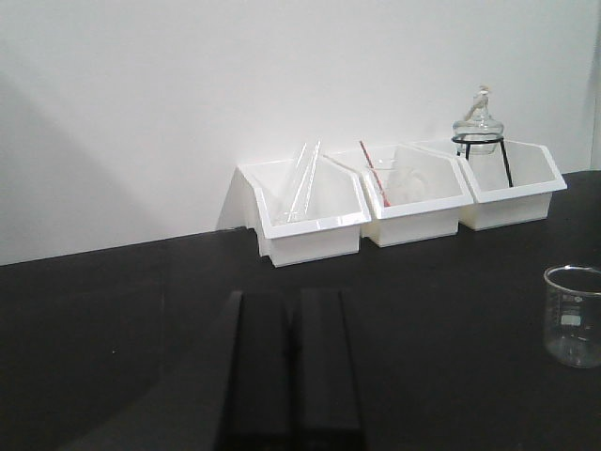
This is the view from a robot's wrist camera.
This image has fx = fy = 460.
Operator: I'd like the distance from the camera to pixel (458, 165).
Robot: That's 70 centimeters.
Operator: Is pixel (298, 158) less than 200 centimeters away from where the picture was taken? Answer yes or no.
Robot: Yes.
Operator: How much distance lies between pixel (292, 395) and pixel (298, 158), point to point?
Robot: It comes to 75 centimeters.
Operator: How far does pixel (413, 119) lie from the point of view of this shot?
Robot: It's 87 centimeters away.
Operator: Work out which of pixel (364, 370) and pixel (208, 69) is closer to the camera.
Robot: Pixel (364, 370) is nearer the lens.
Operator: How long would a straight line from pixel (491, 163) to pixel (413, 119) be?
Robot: Around 16 centimeters, point to point.
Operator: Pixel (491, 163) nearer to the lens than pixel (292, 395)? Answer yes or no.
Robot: No.
